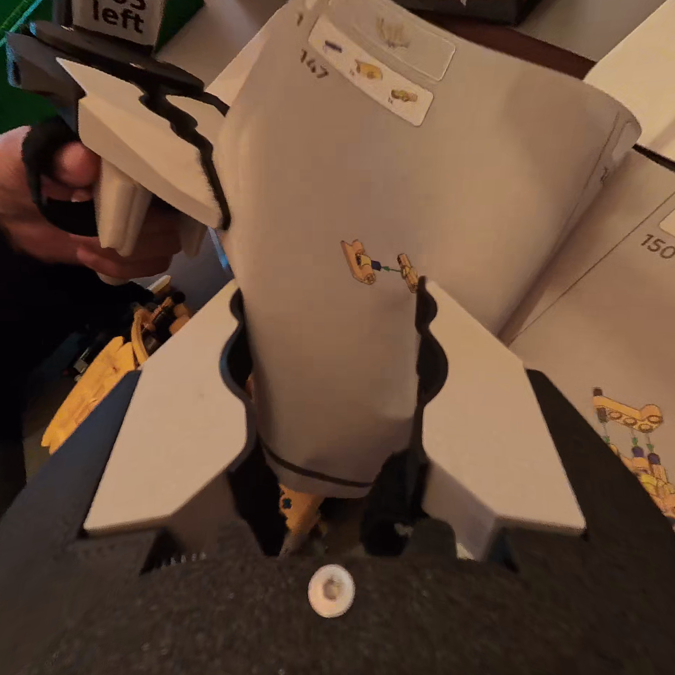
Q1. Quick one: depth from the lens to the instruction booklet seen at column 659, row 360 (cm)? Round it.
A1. That's 16 cm.

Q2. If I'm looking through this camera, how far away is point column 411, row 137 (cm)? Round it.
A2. That's 12 cm.

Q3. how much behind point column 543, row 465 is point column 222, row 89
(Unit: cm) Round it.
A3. It's 29 cm deeper.

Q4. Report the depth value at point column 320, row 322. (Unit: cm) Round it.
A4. It's about 12 cm away.

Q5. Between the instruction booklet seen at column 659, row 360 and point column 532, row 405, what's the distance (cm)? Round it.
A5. About 11 cm.

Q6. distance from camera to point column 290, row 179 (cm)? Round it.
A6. It's roughly 11 cm from the lens.

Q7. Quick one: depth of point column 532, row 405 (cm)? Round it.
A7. About 8 cm from the camera.

